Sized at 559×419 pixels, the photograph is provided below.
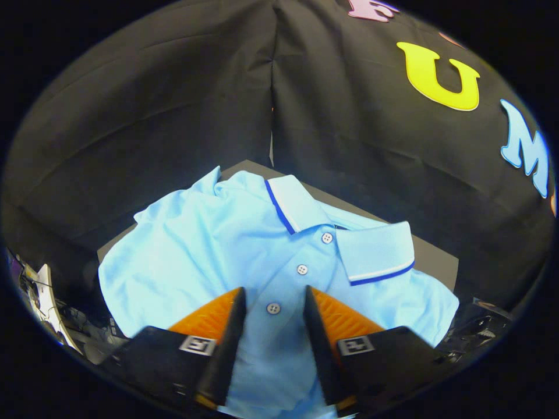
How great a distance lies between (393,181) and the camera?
0.61 m

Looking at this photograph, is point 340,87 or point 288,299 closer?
point 288,299

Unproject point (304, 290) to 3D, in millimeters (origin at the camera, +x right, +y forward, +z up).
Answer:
(19, 132, -71)

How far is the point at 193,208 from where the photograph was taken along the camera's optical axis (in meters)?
0.20

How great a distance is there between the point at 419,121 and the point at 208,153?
0.74 meters

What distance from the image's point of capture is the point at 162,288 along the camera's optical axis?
134 mm

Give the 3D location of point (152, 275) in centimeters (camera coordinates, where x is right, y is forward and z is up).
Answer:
(-12.2, 14.3, -7.1)

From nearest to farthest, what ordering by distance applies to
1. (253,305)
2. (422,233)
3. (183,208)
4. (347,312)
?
(347,312)
(253,305)
(183,208)
(422,233)

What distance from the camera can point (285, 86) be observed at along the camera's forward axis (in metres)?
0.56

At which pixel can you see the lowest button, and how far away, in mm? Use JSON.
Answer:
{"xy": [273, 308], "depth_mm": 124}

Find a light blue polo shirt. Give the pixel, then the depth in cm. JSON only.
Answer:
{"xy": [228, 251], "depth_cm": 16.2}

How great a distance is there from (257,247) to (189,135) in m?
0.56

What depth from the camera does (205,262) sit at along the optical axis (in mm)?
156

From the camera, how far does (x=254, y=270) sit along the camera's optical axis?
0.15 meters

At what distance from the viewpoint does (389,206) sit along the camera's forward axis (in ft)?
2.21

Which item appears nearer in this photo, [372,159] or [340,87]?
[340,87]

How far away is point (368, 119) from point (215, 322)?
71.6cm

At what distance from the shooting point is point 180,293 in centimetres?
13.3

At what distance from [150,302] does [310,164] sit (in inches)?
29.59
